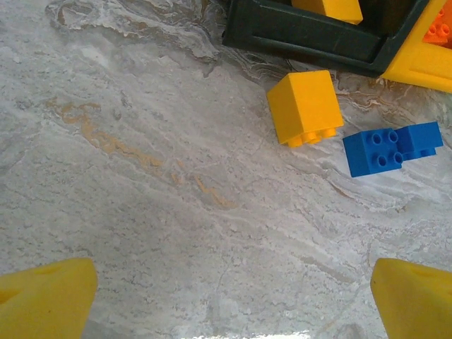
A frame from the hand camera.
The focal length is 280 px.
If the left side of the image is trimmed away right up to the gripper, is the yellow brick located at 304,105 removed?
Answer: no
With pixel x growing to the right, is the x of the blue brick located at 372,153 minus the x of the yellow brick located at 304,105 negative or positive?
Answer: positive
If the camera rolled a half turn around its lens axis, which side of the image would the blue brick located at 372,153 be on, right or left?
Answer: left
